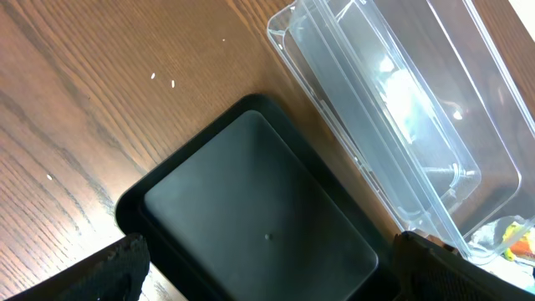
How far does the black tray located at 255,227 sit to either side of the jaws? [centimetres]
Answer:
Estimate: 1.5 cm to the left.
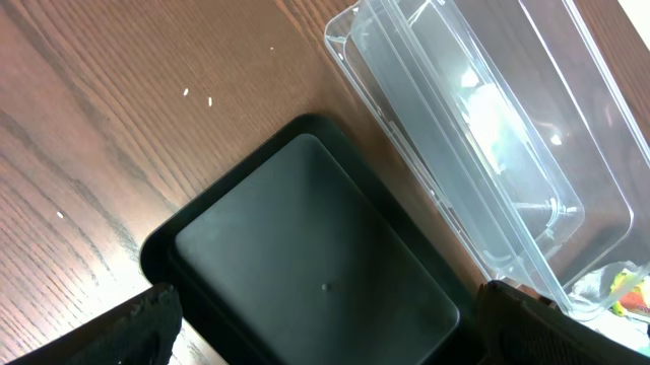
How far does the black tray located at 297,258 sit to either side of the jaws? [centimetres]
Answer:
Estimate: 2.7 cm to the left.
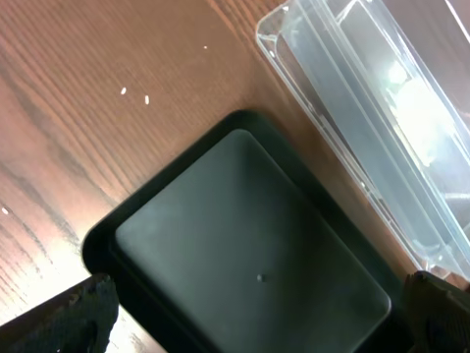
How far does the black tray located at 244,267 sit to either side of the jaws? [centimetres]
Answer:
Estimate: 1.3 cm to the left.
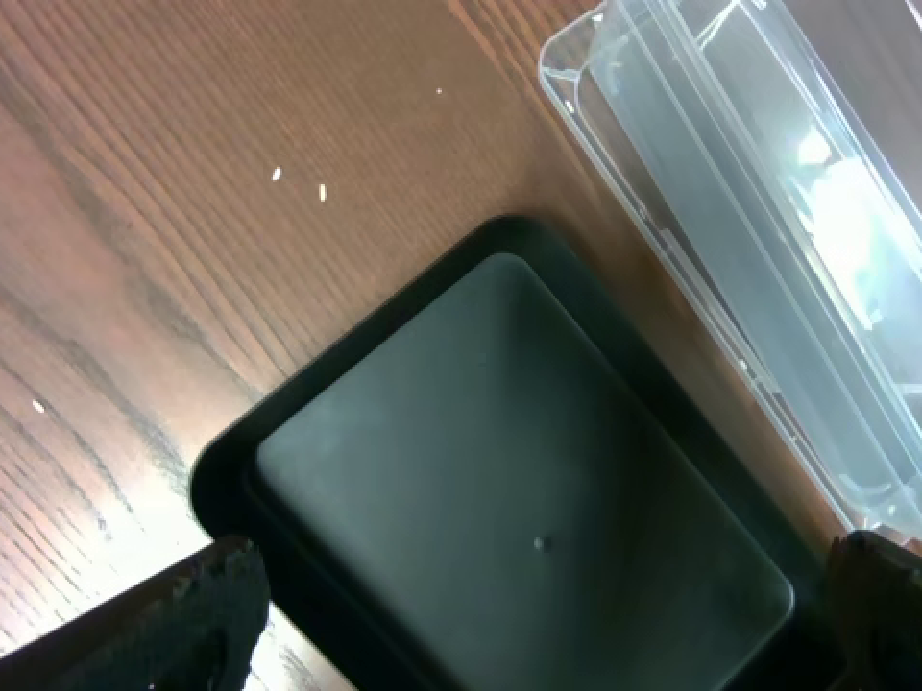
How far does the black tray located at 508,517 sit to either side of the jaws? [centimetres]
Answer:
Estimate: 1.7 cm to the left.
